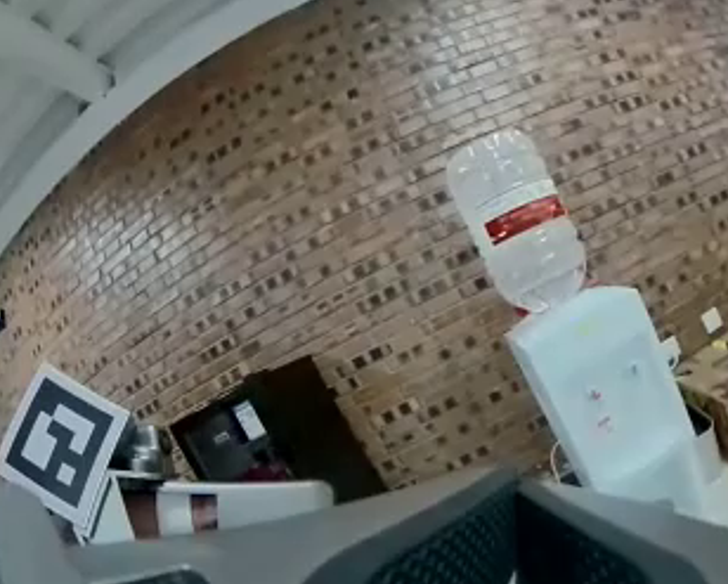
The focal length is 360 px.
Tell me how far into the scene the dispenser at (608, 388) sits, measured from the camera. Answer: 0.61 m
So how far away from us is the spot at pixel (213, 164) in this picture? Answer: 1.52 m
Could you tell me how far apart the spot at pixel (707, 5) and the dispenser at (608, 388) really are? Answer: 1.98 m
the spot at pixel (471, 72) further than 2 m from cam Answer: no
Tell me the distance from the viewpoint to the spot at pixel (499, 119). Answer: 1.20 m
